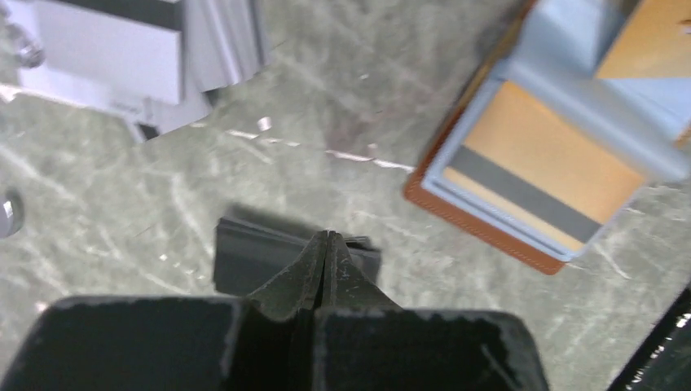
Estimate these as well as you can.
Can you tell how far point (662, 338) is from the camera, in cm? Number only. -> 21.9
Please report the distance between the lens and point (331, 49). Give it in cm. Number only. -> 17.5
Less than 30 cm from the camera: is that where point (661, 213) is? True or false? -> true
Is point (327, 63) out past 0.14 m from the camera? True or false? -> true
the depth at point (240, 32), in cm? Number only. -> 16.9
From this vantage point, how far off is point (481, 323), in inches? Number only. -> 1.3
